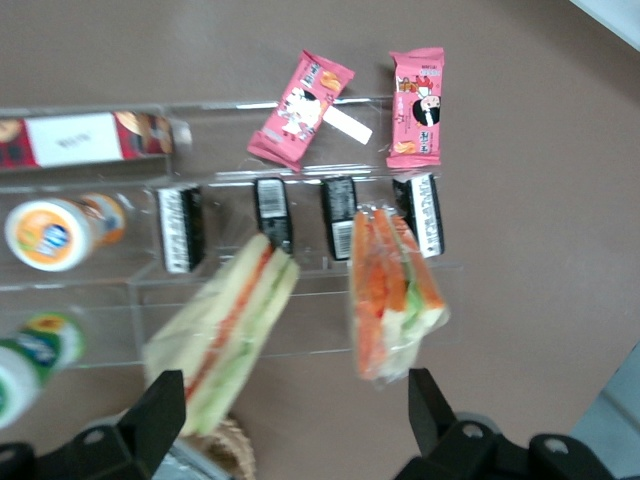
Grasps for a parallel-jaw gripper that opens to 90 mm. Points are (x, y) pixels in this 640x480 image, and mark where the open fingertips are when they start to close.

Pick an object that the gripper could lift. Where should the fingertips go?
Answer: [[273, 96], [328, 131]]

